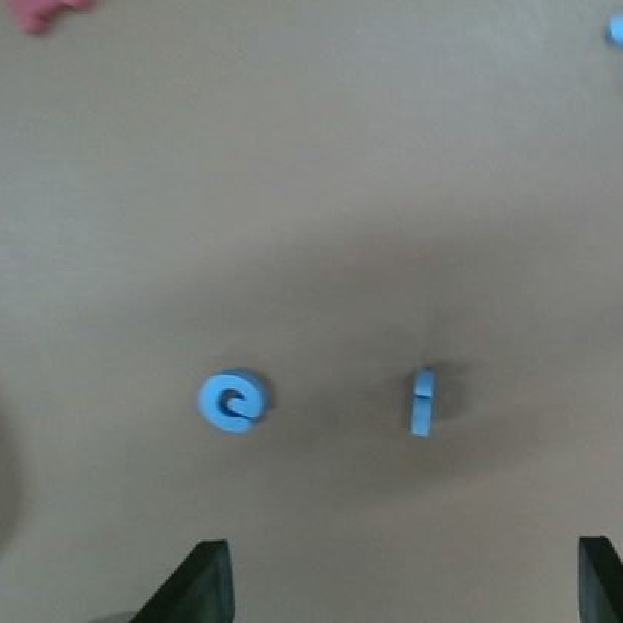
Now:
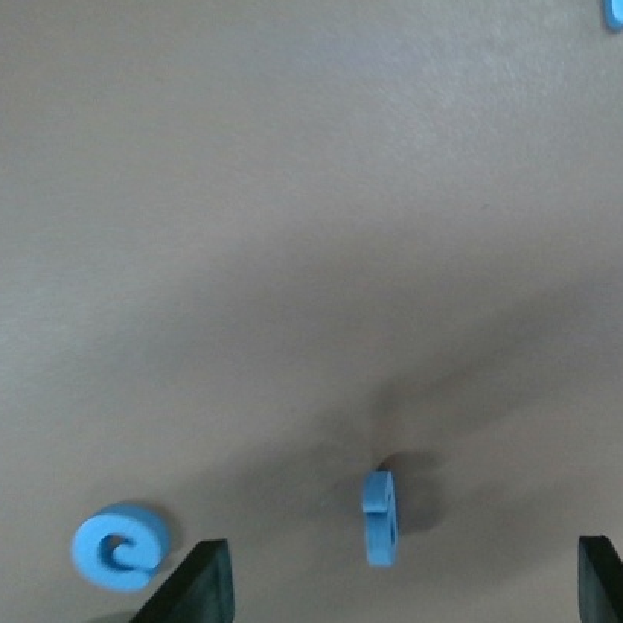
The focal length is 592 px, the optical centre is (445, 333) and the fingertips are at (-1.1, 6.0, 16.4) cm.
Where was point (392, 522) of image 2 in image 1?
[431, 408]
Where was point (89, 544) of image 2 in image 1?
[211, 393]
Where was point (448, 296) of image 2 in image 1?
[491, 256]
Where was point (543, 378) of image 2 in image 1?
[551, 323]
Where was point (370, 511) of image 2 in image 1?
[419, 393]
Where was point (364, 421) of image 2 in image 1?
[418, 335]
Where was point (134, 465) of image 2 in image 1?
[251, 342]
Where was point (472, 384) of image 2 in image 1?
[501, 320]
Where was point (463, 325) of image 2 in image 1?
[500, 278]
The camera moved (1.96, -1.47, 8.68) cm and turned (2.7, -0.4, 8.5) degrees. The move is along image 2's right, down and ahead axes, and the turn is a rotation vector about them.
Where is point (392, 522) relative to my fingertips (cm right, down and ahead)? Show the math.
Same point in image 1: (431, 408)
Lens distortion: small
Corrected for the turn = (431, 408) rotated by (-2.7, 0.4, -8.5) degrees = (448, 437)
Parallax in y = 437 − 522 = -85 px
Pixels from centre = 437 − 333 = 104 px
Depth = (focal length × move down − pixels from centre × move ahead) / parallax = (592 × (-1.47) − 104 × 8.68) / (-85) = (-870.24 − 902.72) / (-85) = -1772.96 / (-85) = 20.9 cm
Right of the camera = (x − centre x) × depth / focal length = (392 − 445) × 20.9 / 592 = -1.9 cm
Down from the camera = (y − centre y) × depth / focal length = (522 − 333) × 20.9 / 592 = 6.7 cm
Offset = (right, down, depth) − fingertips = (-1.9, 6.7, 20.9) − (-1.1, 6.0, 16.4) = (-0.8, 0.7, 4.5) cm
Between the fingers? no
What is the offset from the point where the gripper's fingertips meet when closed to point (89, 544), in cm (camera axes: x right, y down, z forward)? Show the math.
Same point in image 1: (211, 393)
Lens distortion: small
Corrected for the turn = (211, 393) rotated by (-2.7, 0.4, -8.5) degrees = (228, 455)
Parallax in x = 228 − 89 = 139 px
Pixels from centre = 228 − 445 = -217 px
Depth = (focal length × move right − pixels from centre × move ahead) / parallax = (592 × 1.96 − (-217) × 8.68) / 139 = (1160.32 − (-1883.56)) / 139 = 3043.88 / 139 = 21.9 cm
Right of the camera ≈ -13.4 cm
Down from the camera ≈ 7.9 cm
Offset = (right, down, depth) − fingertips = (-13.4, 7.9, 21.9) − (-1.1, 6.0, 16.4) = (-12.3, 1.9, 5.5) cm
Between the fingers? no
